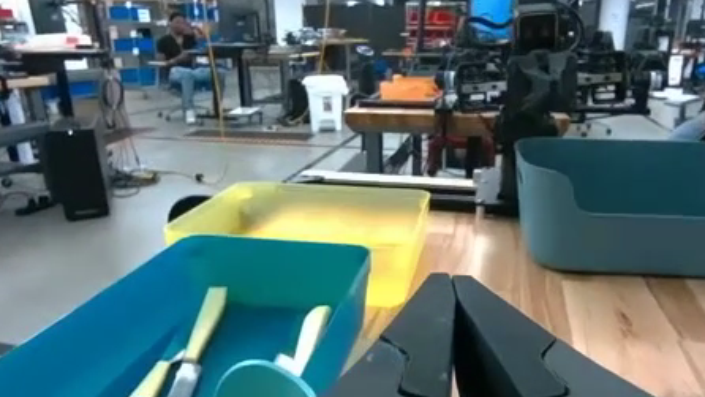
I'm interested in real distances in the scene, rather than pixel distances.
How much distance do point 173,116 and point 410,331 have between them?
6544mm

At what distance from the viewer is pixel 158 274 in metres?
0.480

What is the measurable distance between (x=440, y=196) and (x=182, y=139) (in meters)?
5.224

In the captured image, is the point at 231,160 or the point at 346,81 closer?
the point at 231,160

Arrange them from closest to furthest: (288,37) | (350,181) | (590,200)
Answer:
1. (590,200)
2. (350,181)
3. (288,37)

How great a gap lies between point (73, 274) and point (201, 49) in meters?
3.582

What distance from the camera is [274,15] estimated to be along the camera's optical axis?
5.684 meters

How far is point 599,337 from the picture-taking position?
43.0 centimetres

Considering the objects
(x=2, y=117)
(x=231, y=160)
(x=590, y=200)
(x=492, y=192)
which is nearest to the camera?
(x=590, y=200)

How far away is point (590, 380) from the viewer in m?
0.059

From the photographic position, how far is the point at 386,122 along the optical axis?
186.4cm

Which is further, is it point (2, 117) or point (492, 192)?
point (2, 117)

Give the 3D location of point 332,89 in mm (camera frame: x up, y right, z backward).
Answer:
(1163, -196, -5562)

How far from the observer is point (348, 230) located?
68.3cm

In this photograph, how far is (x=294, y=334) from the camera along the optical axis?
1.517 feet

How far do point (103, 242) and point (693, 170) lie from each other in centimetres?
311.2

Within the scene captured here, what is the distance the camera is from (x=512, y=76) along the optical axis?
547 millimetres

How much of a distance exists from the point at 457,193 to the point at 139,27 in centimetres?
573.2

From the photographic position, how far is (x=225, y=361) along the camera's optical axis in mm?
430

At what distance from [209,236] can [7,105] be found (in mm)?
4196

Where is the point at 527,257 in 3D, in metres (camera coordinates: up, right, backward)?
(-0.071, 0.212, -0.601)

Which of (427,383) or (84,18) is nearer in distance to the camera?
(427,383)

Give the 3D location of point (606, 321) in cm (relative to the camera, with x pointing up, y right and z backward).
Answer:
(-11.5, 23.7, -45.2)
